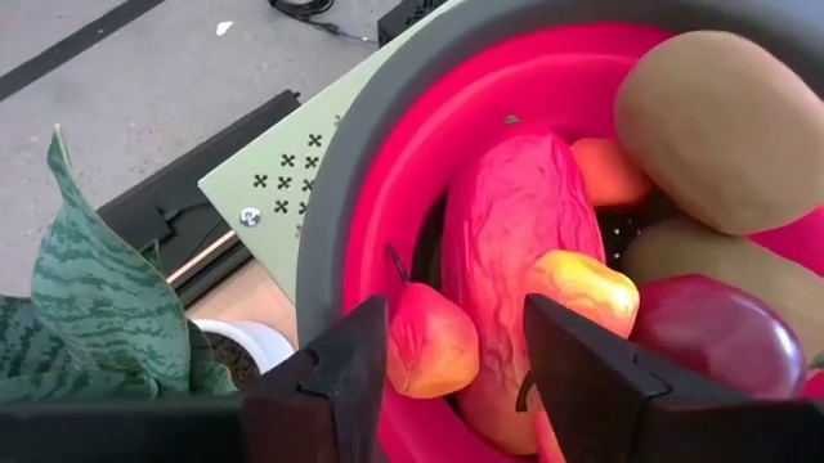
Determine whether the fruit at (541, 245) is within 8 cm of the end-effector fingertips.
Yes.
